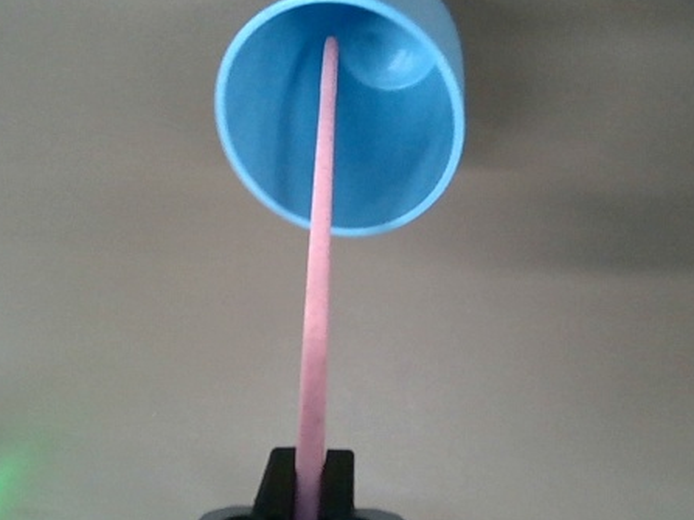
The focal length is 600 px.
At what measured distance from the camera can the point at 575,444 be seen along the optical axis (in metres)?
0.39

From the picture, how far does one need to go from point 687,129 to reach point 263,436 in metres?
0.35

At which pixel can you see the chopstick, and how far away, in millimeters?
[317,250], 169 millimeters

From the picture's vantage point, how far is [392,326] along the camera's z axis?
1.202 feet

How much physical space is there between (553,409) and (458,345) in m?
0.08

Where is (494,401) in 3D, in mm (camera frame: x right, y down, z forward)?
(95, 91, 385)

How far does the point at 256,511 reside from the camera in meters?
0.13

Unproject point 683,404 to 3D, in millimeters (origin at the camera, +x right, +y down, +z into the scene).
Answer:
(202, 87, 354)

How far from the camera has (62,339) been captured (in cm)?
44.0

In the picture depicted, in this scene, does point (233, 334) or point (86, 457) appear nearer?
point (233, 334)

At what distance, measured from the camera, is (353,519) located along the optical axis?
120mm

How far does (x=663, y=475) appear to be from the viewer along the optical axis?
1.286 feet

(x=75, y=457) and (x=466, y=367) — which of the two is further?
(x=75, y=457)

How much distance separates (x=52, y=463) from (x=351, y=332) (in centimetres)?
35.1

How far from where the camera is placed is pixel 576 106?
26.9 centimetres

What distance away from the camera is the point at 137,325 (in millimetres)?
414

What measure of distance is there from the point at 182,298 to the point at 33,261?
0.344 feet

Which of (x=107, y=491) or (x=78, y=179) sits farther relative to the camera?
(x=107, y=491)
